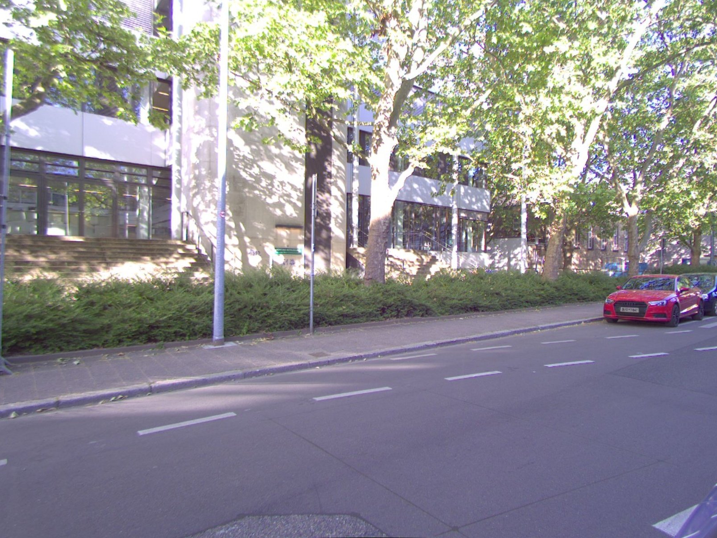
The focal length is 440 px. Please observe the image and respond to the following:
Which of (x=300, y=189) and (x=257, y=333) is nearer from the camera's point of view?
(x=257, y=333)

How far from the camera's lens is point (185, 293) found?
878 centimetres

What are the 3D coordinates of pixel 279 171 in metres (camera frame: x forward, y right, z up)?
(17.86, -3.16, 3.75)

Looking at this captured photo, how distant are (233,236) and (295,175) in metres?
3.63

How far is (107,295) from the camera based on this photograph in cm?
797

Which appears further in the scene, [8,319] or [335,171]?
[335,171]

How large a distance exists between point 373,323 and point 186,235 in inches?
375

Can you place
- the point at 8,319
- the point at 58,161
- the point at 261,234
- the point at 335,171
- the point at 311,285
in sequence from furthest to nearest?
the point at 58,161 > the point at 335,171 > the point at 261,234 > the point at 311,285 > the point at 8,319

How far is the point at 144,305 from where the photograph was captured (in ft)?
26.5

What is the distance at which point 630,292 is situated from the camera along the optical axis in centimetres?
1239

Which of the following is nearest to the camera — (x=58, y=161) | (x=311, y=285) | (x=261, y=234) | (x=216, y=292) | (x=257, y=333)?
(x=216, y=292)

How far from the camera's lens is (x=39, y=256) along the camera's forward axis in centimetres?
1277

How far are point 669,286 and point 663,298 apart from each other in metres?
1.02

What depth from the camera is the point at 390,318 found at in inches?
427

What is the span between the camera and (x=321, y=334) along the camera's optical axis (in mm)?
9258

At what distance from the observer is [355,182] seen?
70.3 ft

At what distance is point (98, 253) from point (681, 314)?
17.1 m

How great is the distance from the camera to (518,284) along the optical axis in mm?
15453

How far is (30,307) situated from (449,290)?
9.85m

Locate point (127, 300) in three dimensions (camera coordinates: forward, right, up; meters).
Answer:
(7.86, -3.99, -0.53)

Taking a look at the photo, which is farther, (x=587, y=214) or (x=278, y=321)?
(x=587, y=214)

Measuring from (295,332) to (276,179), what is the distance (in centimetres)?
998

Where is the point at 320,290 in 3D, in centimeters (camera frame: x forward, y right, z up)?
(1051, -89, -50)
